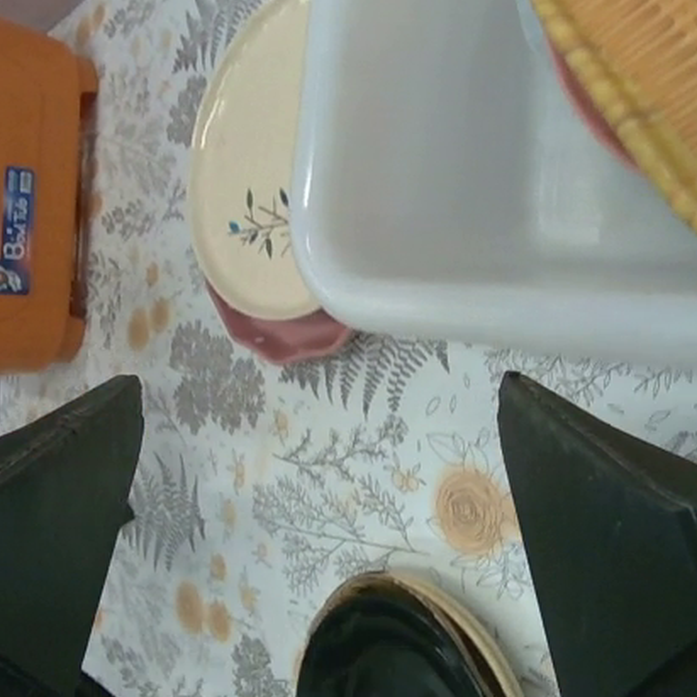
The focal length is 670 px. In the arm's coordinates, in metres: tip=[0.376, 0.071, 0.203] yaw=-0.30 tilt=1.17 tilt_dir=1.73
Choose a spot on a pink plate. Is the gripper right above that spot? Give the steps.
Pink plate: at (312, 336)
Going straight down, the gripper lands at: (652, 380)
Offset right in the image ≈ -0.196 m
Offset up in the image ≈ 0.024 m
Image right, in the arm's axes = (cos(yaw), sin(yaw)) = (cos(-0.30), sin(-0.30)) = (0.955, -0.296)
Image up, in the arm's axes = (-sin(yaw), cos(yaw)) = (0.296, 0.955)
Move = offset right × image right + offset up × image up = -0.196 × (0.955, -0.296) + 0.024 × (0.296, 0.955) = (-0.180, 0.081) m
Goal = tip + move = (0.376, 0.071) + (-0.180, 0.081) = (0.196, 0.152) m
Length of the move = √((-0.180)² + 0.081²) = 0.197 m
Lined up (within 0.02 m)? 0.197 ≥ 0.02, so no
